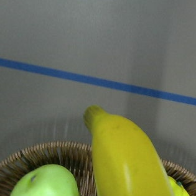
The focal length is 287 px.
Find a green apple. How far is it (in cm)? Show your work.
Pixel: (42, 190)
Edge pixels: (14, 188), (77, 188)
Apparent span = 77 - 14 = 63 px
Physical span ≈ 7.1 cm
Depth = focal length · physical span / apparent span = 287 · 7.1 / 63 = 32.3 cm
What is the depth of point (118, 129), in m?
0.17
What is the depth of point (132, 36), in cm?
40.0
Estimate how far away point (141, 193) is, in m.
0.13
